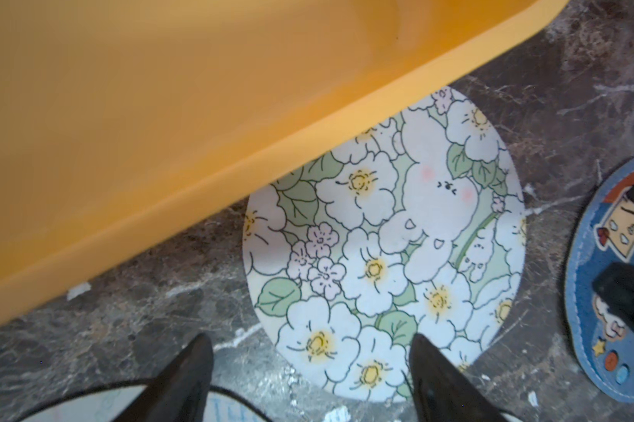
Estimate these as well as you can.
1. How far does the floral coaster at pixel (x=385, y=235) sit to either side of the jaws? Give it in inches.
Right: 1.7 in.
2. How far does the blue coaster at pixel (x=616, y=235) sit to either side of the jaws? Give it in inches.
Right: 8.8 in.
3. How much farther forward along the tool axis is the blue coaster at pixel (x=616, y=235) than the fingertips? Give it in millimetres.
About 95 mm.
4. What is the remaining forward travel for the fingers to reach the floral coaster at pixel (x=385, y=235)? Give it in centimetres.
About 6.4 cm.
